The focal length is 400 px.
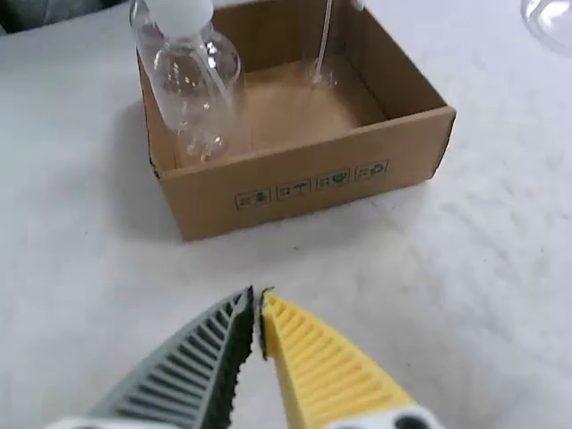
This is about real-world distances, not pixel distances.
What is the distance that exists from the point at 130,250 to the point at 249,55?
195 mm

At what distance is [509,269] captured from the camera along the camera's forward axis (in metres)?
0.22

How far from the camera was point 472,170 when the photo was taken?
264 mm

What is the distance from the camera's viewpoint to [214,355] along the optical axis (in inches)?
3.70

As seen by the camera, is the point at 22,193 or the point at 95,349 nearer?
the point at 95,349

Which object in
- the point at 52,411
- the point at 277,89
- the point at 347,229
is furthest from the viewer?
the point at 277,89

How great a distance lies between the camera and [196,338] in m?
0.10

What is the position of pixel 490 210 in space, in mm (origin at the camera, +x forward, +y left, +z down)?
(244, -123, -2)

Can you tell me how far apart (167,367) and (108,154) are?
0.819ft

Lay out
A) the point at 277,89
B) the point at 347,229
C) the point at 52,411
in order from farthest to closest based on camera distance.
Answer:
the point at 277,89, the point at 347,229, the point at 52,411

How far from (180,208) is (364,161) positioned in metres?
0.11

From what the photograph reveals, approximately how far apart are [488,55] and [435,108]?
0.550 ft

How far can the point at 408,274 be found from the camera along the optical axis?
22.1 centimetres

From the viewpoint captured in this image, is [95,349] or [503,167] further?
[503,167]

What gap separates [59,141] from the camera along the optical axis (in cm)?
31.2

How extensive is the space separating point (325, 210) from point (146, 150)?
14.4cm

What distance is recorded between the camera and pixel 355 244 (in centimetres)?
23.6

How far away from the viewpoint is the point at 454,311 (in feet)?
0.68

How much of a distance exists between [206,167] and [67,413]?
5.35 inches

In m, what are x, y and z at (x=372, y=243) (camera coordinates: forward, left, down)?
(0.235, -0.051, 0.017)

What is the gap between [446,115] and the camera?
223 mm

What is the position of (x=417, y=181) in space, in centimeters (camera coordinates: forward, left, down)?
(26.1, -8.5, -2.1)
